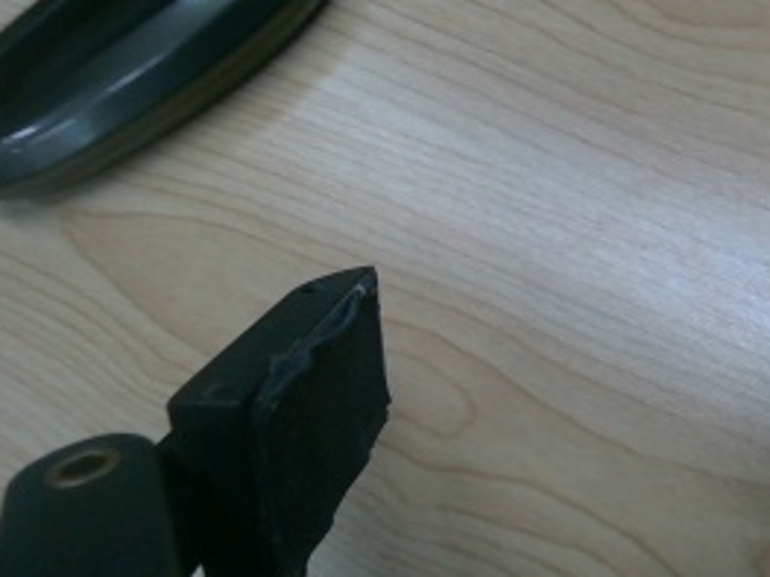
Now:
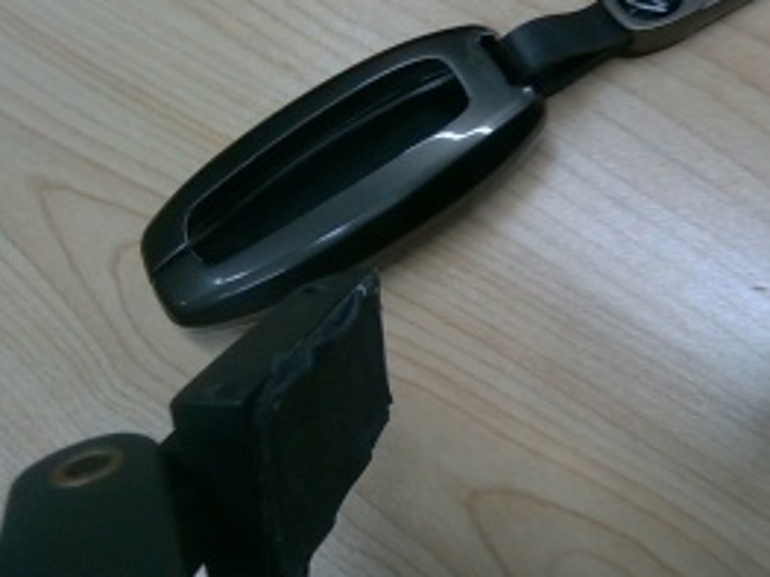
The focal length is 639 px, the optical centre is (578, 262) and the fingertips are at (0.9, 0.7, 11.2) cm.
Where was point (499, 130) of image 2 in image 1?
out of view
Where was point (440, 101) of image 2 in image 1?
out of view
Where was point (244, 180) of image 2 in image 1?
[32, 44]
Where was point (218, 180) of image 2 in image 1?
[3, 46]
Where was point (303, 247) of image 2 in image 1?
[95, 94]
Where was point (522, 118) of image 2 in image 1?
out of view
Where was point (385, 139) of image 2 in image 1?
out of view
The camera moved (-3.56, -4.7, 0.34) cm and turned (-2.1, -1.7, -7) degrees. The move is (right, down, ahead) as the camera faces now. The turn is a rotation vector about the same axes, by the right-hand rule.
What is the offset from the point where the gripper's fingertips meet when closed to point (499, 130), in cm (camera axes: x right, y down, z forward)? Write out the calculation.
In image 1: out of view, so can't triangulate
Depth by eye ≈ 13.0 cm
Right of the camera = (x - centre x) × depth / focal length = (499 - 578) × 13.0 / 639 = -1.6 cm
Down from the camera = (y - centre y) × depth / focal length = (130 - 262) × 13.0 / 639 = -2.7 cm
Offset = (right, down, depth) - fingertips = (-1.6, -2.7, 13.0) - (0.9, 0.7, 11.2) = (-2.5, -3.4, 1.8) cm
Would the fingertips close on that exact spot? no
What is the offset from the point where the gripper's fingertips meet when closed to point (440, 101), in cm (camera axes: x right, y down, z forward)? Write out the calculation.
In image 1: out of view, so can't triangulate
Depth by eye ≈ 13.1 cm
Right of the camera = (x - centre x) × depth / focal length = (440 - 578) × 13.1 / 639 = -2.8 cm
Down from the camera = (y - centre y) × depth / focal length = (101 - 262) × 13.1 / 639 = -3.3 cm
Offset = (right, down, depth) - fingertips = (-2.8, -3.3, 13.1) - (0.9, 0.7, 11.2) = (-3.7, -4.0, 1.9) cm
Would the fingertips close on that exact spot? no
